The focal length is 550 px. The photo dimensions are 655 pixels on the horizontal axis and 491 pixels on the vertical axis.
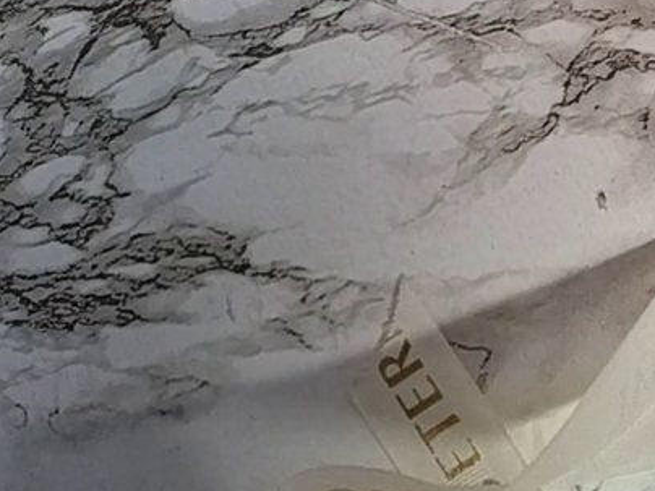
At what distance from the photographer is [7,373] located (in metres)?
0.121

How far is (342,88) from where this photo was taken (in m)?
0.141

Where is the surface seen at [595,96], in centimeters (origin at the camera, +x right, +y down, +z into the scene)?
(7.7, -4.2, 14.0)

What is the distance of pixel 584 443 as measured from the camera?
0.115 m

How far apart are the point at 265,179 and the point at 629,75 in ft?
0.368

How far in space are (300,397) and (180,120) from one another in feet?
0.254

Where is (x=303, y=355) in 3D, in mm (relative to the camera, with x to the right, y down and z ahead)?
(-5, 25, 123)

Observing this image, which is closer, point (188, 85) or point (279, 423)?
point (279, 423)

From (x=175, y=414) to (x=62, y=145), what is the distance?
8.0cm

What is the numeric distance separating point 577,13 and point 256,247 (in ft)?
0.396

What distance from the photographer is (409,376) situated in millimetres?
121

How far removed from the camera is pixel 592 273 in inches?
5.01

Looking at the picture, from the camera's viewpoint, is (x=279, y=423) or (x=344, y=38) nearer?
(x=279, y=423)

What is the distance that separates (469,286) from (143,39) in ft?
0.371

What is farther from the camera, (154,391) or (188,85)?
(188,85)

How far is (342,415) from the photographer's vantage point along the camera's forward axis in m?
0.119

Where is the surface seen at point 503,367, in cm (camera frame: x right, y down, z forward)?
(4.1, 2.8, 12.2)

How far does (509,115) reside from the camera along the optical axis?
5.45 inches

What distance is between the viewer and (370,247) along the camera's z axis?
129mm

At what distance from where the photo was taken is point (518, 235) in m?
0.130
